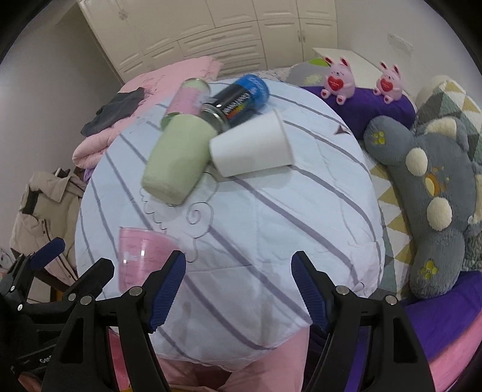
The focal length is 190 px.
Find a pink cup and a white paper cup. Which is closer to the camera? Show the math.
Pink cup: pixel (144, 251), depth ≈ 15.6 cm
White paper cup: pixel (256, 144), depth ≈ 18.7 cm
Compare the depths: 15.6 < 18.7
Closer: pink cup
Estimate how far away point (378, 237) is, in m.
0.188
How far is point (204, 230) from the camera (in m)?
0.210
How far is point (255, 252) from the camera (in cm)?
18.5
